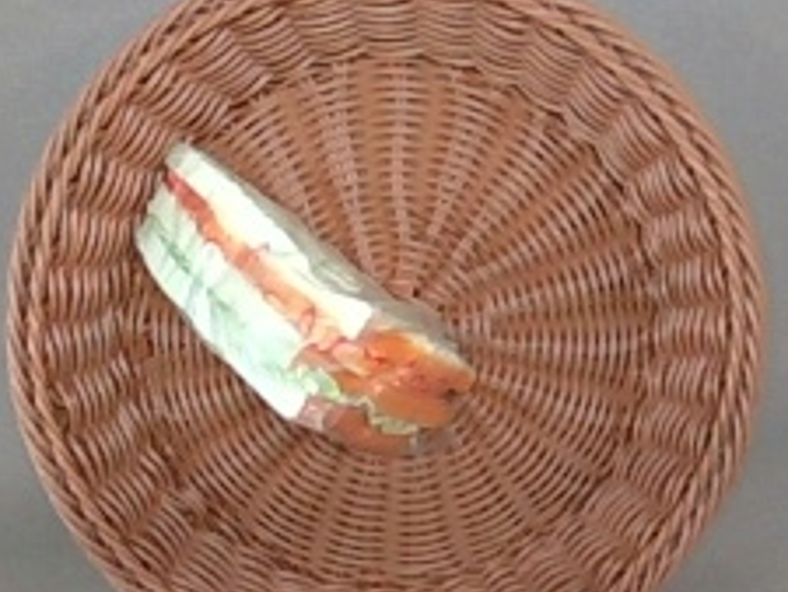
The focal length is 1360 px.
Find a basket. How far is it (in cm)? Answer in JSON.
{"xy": [386, 320], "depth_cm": 46.6}
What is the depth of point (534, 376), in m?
0.569
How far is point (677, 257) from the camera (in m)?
0.545
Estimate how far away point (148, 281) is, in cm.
56.4
